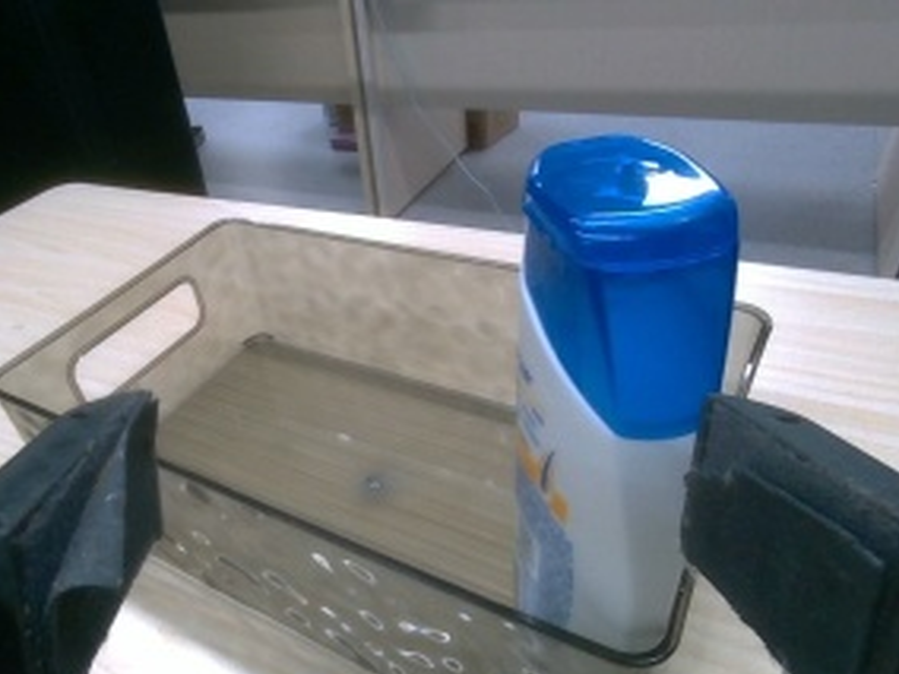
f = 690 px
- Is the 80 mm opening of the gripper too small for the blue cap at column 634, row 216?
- no
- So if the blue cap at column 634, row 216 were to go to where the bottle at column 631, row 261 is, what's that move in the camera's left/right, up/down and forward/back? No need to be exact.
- 1 mm left, then 8 mm down, then 1 mm back
